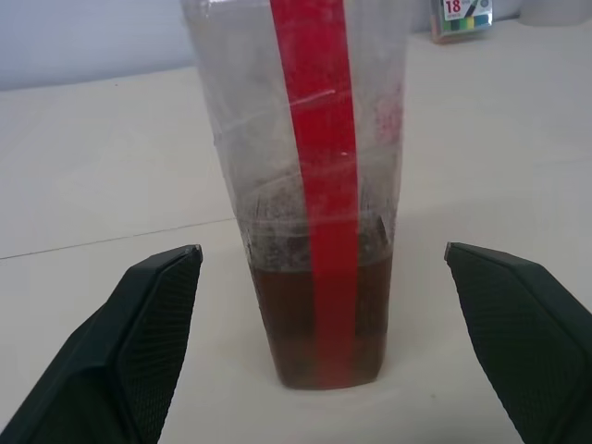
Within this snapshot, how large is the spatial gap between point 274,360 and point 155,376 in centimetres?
7.2

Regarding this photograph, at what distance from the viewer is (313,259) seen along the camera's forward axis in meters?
0.10

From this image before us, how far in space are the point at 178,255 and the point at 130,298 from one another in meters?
0.02

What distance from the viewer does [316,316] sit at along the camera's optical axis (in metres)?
0.12

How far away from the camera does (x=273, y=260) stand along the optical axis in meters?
0.11

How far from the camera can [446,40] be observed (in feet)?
1.60

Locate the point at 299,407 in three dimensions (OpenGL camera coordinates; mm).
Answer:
(1, -67, -133)

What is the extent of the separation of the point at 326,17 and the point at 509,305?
7.0cm

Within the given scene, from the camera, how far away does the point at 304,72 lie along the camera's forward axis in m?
0.08

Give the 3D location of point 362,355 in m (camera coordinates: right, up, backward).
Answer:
(0.023, -0.046, -0.128)

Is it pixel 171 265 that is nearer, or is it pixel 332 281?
pixel 171 265

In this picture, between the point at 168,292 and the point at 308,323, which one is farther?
the point at 308,323

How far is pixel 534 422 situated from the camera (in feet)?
0.22

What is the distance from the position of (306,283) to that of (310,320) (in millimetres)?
16

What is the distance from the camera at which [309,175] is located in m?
0.09

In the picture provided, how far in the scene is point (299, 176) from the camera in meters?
0.09

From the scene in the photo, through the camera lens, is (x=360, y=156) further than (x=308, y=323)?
No
